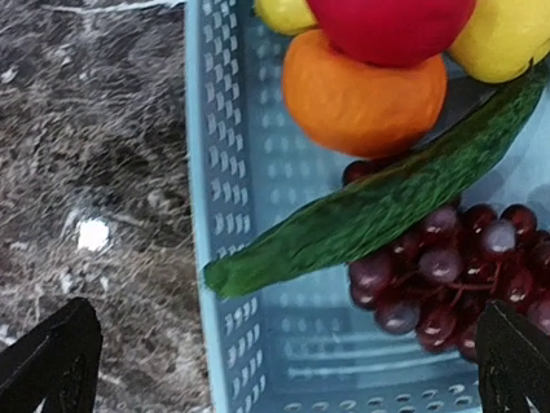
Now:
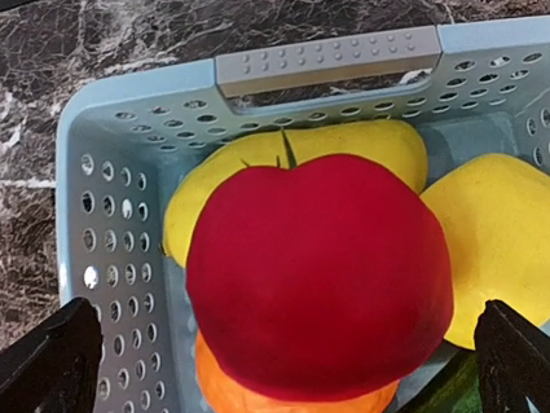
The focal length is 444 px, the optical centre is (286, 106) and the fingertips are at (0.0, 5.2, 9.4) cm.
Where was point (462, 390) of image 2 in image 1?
[493, 112]
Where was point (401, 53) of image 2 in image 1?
out of view
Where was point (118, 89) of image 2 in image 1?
out of view
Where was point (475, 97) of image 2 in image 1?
out of view
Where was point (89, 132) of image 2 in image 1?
out of view
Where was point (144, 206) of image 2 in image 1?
out of view
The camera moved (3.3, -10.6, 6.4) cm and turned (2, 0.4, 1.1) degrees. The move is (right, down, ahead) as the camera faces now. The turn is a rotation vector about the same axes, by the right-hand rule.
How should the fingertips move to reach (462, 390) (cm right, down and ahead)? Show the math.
In image 1: (493, 112)
Lens distortion: too large to triangulate
Depth by eye ≈ 14.5 cm
Right of the camera ≈ 7.1 cm
Down from the camera ≈ 11.5 cm
From the fingertips = (right, down, depth) - fingertips = (7.1, 11.5, 14.5) - (0.0, 5.2, 9.4) = (7.1, 6.3, 5.1) cm
Between the fingers? no
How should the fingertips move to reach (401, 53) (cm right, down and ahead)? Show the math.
In image 1: out of view, so can't triangulate
Depth by eye ≈ 14.7 cm
Right of the camera = (x - centre x) * depth / focal length = (401 - 286) * 14.7 / 444 = 3.8 cm
Down from the camera = (y - centre y) * depth / focal length = (53 - 106) * 14.7 / 444 = -1.8 cm
From the fingertips = (right, down, depth) - fingertips = (3.8, -1.8, 14.7) - (0.0, 5.2, 9.4) = (3.8, -7.0, 5.3) cm
Between the fingers? no
